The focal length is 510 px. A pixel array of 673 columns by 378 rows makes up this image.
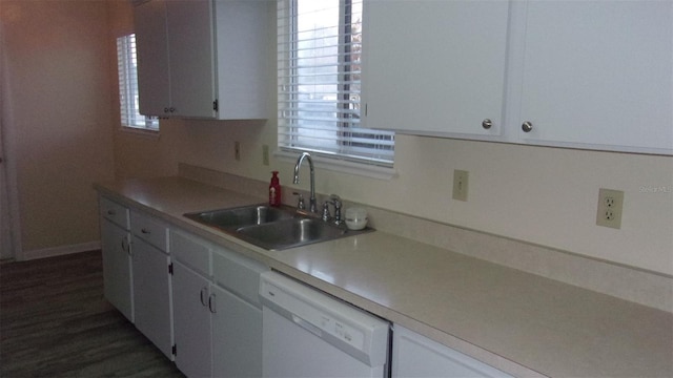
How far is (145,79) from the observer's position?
331cm

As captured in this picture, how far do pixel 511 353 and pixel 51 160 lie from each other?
4.59m

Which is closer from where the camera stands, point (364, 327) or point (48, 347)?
point (364, 327)

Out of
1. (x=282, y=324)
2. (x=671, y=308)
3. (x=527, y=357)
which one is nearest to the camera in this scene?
(x=527, y=357)

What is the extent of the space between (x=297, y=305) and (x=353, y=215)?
0.65 meters

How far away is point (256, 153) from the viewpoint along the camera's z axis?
10.1 ft

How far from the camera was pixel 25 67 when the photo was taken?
4.36 meters

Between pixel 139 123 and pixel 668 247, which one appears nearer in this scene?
pixel 668 247

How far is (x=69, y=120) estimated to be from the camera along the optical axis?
4.64 metres

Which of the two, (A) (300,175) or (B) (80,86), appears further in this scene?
(B) (80,86)

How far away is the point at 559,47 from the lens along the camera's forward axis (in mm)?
1253

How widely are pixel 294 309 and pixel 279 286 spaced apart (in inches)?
4.6

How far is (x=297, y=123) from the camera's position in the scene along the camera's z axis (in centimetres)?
282

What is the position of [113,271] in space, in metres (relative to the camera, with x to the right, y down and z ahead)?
(-1.44, 0.53, 3.28)

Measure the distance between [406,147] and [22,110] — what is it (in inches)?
150

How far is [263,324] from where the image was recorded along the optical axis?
187cm

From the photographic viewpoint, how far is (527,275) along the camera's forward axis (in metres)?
1.69

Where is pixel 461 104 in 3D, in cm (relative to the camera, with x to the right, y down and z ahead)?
(37, -25, 150)

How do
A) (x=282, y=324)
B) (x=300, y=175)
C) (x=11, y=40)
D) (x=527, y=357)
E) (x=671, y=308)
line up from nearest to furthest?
(x=527, y=357), (x=671, y=308), (x=282, y=324), (x=300, y=175), (x=11, y=40)

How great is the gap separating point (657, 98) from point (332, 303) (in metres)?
1.01

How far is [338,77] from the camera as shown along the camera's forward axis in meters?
2.50

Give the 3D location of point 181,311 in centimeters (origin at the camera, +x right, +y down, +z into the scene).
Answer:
(-77, 61, 252)

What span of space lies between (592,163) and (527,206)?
0.85 ft
